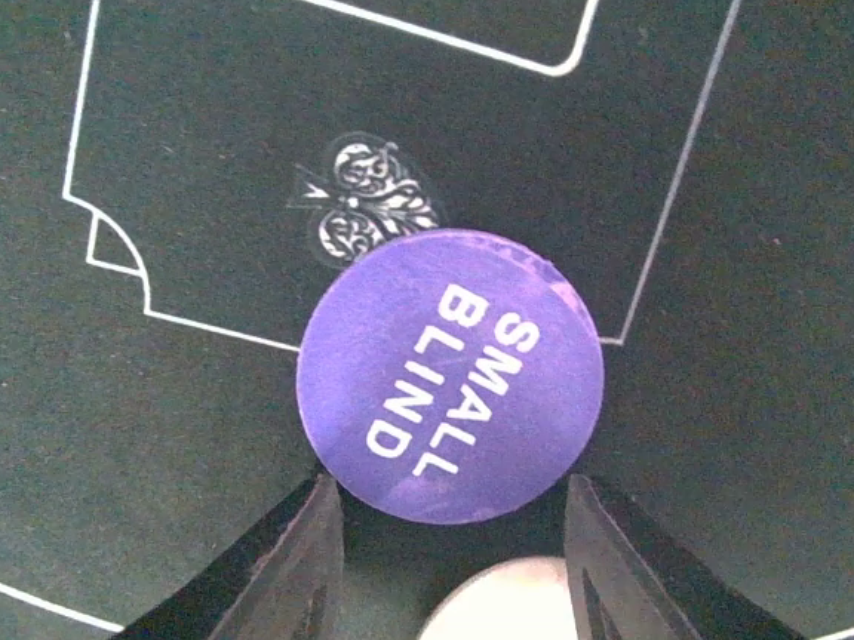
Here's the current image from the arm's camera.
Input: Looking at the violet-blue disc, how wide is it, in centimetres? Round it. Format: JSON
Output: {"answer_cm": 5}
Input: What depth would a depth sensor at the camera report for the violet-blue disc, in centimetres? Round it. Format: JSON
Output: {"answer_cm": 9}
